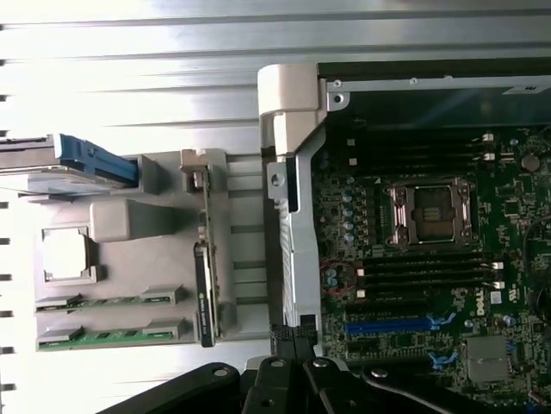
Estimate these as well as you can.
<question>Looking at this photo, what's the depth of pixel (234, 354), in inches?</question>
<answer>approximately 14.7 inches</answer>
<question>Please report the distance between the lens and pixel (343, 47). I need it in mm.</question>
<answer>approximately 387 millimetres</answer>
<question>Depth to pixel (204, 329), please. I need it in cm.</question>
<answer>approximately 29.8 centimetres</answer>
